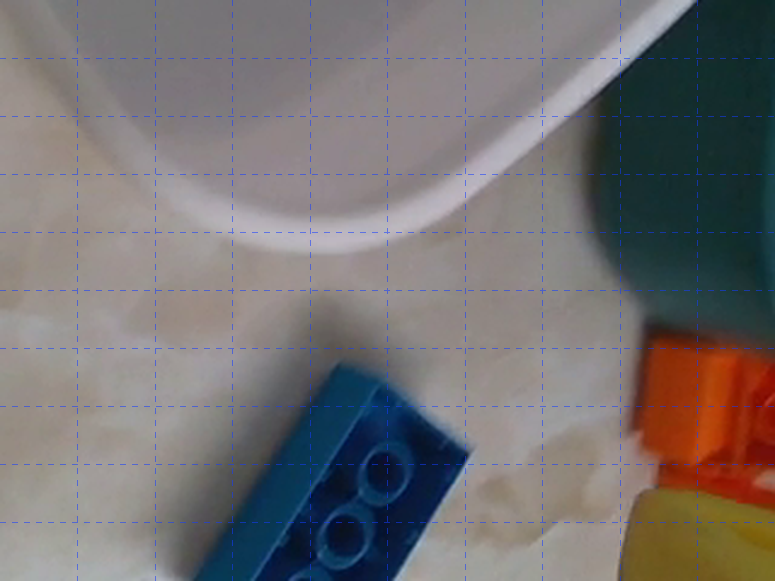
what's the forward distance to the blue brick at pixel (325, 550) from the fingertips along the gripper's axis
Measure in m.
0.080

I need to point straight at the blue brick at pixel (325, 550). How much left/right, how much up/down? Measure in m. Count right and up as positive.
[0.014, -0.090]

